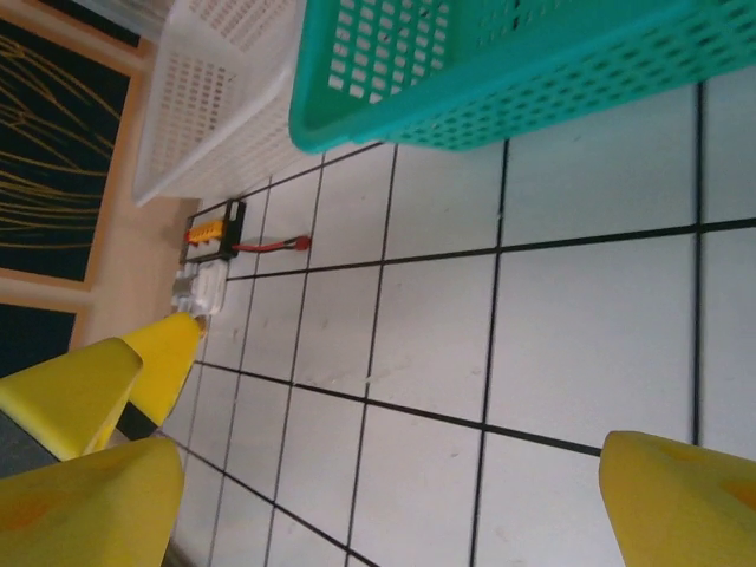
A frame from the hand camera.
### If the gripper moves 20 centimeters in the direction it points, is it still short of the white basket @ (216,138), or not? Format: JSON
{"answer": true}

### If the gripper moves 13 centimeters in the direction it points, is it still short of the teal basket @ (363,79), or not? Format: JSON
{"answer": true}

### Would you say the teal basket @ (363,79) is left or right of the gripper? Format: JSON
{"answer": "left"}

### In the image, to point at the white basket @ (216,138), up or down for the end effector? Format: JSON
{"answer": "up"}

